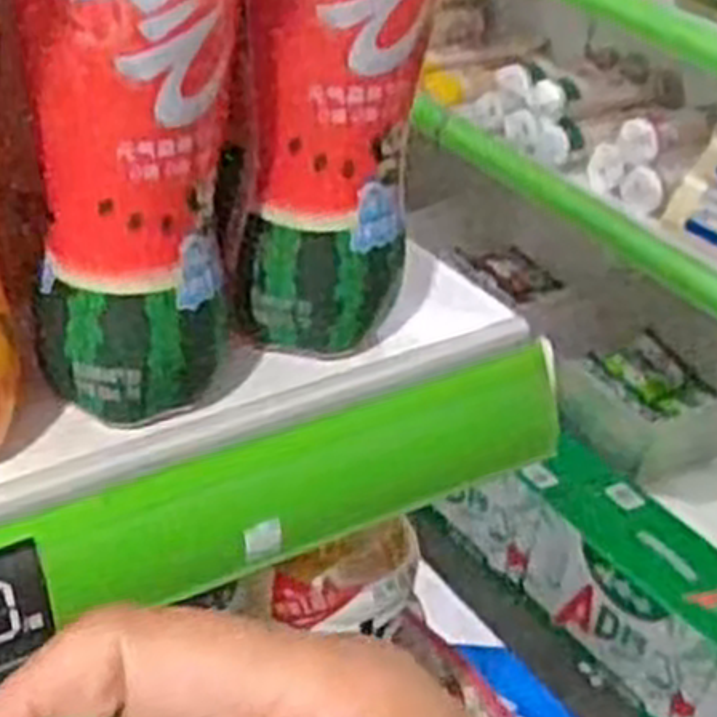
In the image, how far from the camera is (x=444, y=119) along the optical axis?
2.447 m

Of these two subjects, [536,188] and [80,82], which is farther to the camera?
[536,188]

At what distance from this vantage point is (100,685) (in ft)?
0.587

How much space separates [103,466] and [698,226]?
67.25 inches

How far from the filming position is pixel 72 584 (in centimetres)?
40.9

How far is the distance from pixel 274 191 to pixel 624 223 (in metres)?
1.732

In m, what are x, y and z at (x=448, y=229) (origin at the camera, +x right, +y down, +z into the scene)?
(0.177, -0.259, 2.689)

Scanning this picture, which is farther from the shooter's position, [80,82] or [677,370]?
[677,370]

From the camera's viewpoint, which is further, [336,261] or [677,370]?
[677,370]

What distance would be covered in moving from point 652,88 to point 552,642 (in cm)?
95.1

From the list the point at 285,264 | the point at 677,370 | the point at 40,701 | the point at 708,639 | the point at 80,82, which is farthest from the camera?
the point at 677,370

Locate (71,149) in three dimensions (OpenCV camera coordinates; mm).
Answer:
(-88, -64, 388)

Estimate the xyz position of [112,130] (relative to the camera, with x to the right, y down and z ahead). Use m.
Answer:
(-0.073, -0.067, 0.378)

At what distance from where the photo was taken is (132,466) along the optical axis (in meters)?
0.421

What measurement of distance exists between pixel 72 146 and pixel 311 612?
0.879 feet

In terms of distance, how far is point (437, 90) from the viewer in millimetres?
2442

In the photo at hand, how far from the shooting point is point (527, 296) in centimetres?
262.8

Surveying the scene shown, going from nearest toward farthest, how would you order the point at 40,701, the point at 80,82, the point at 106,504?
the point at 40,701 → the point at 80,82 → the point at 106,504

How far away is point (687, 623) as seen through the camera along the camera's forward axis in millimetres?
1890

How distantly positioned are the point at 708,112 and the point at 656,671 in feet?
2.729

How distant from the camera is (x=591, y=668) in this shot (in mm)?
2054

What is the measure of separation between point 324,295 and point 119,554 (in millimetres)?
122

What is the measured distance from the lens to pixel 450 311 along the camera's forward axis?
0.536 meters
